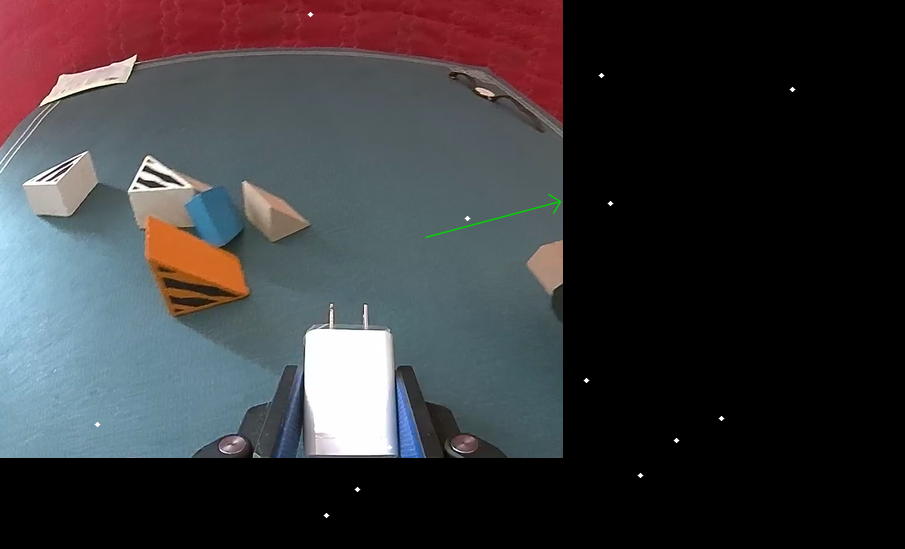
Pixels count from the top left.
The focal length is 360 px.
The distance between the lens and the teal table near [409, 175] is 27 centimetres.
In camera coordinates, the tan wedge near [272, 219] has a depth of 20 centimetres.
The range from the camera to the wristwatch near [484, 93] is 43 centimetres.
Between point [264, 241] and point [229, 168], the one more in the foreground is point [264, 241].
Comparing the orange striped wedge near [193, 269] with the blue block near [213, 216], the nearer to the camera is the orange striped wedge.
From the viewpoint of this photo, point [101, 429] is 13 centimetres away.
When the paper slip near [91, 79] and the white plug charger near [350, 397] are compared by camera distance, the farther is the paper slip.
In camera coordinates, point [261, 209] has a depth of 20 centimetres.
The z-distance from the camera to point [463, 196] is 25 centimetres.
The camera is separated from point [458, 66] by 55 centimetres.
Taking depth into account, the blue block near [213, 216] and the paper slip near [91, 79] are 44 centimetres apart.
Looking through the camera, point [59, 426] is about 13 centimetres away.
